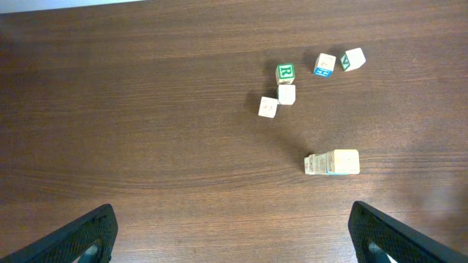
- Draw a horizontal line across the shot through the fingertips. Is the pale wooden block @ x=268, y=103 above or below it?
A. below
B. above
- B
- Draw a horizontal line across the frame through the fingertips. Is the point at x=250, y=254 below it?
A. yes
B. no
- A
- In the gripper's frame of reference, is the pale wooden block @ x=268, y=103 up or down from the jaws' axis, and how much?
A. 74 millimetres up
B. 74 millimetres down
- B
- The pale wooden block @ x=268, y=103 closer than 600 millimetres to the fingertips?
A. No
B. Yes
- B
